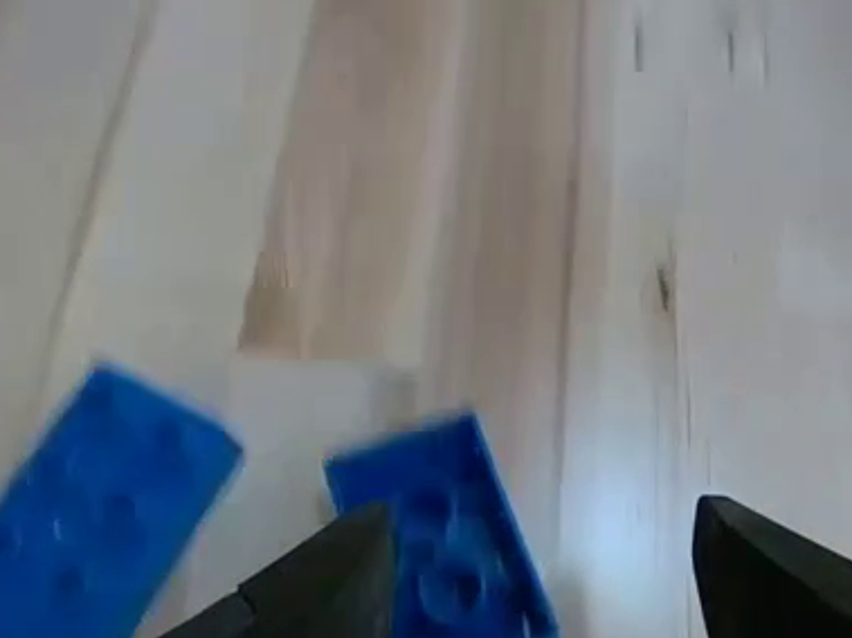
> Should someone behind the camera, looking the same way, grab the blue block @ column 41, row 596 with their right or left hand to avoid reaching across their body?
left
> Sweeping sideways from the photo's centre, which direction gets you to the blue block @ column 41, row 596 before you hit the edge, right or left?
left
